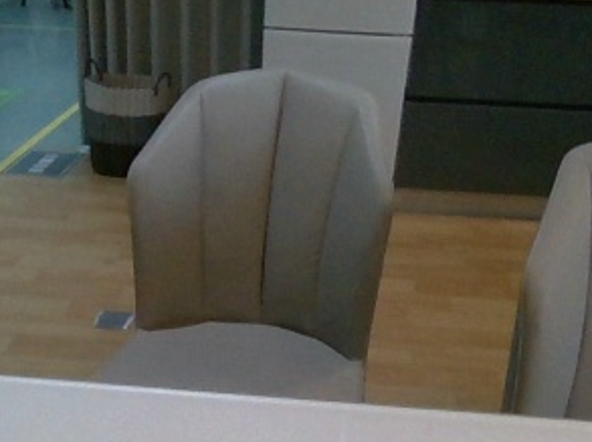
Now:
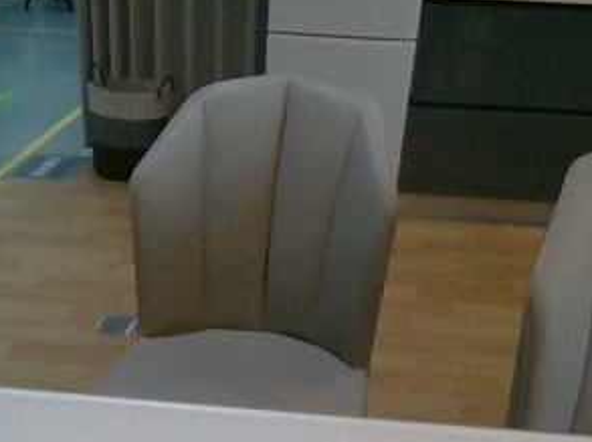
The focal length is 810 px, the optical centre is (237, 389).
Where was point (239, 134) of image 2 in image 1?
[236, 127]
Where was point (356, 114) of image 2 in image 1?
[352, 107]
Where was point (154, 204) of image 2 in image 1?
[151, 198]
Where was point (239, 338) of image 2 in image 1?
[237, 330]
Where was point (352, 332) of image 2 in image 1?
[349, 323]
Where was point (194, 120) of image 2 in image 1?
[191, 114]
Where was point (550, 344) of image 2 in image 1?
[545, 332]
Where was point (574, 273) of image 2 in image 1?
[568, 262]
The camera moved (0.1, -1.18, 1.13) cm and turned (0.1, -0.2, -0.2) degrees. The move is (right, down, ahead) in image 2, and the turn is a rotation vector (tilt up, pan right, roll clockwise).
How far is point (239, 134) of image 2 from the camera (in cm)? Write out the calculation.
Same point in image 1: (236, 127)
Lens distortion: small
With the camera's turn undone = (236, 127) rotated by (-0.1, 0.2, 0.2) degrees = (240, 129)
Disparity in y = 129 − 134 = -5 px, too small to triangulate
Depth ≈ 144.5 cm
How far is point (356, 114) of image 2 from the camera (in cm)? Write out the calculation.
Same point in image 1: (352, 107)
Lens distortion: small
With the camera's turn undone = (352, 107) rotated by (-0.1, 0.2, 0.2) degrees = (356, 109)
Disparity in y = 109 − 114 = -5 px, too small to triangulate
Depth ≈ 137.9 cm
